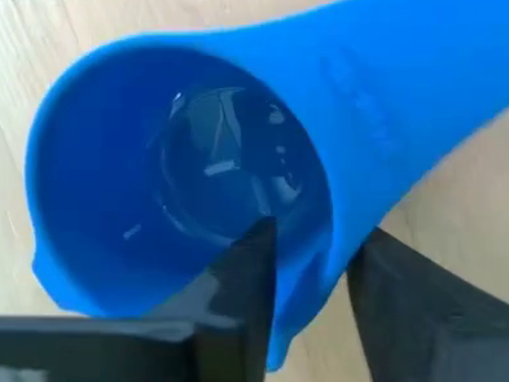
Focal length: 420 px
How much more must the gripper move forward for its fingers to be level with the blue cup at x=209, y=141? approximately 2.6 cm
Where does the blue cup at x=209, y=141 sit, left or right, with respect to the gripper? left
